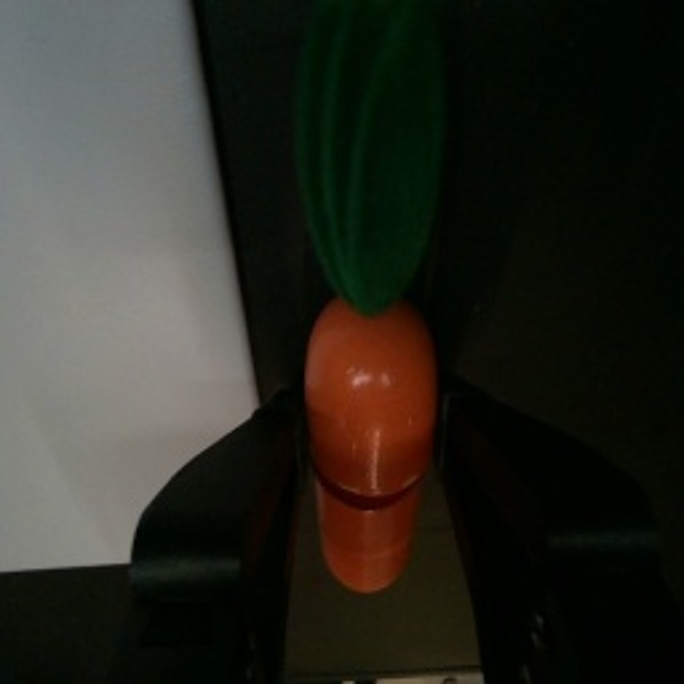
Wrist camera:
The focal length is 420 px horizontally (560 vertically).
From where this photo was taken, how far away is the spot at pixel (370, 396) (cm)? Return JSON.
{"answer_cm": 10.4}

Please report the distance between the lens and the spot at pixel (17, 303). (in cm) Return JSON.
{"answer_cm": 11.9}

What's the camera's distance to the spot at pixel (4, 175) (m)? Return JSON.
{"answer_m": 0.102}

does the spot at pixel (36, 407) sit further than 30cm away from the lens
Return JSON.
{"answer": false}

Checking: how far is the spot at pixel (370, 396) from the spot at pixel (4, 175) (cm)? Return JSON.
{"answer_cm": 9.9}

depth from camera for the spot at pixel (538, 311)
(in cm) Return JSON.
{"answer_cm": 12.8}

